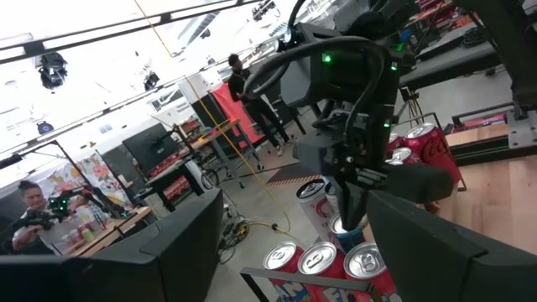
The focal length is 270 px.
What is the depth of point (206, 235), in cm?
8.5
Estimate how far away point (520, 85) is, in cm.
48.7
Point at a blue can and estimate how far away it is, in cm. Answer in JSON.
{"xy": [351, 238], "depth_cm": 34.5}
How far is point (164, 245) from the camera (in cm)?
6.2
